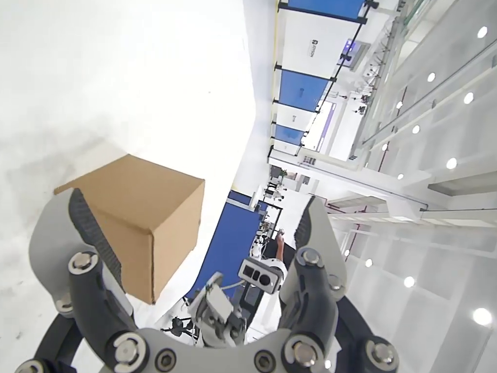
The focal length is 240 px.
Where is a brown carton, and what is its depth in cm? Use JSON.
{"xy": [145, 207], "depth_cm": 16.1}
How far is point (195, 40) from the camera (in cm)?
26.5
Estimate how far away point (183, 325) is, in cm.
349.2
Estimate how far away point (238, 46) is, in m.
0.389
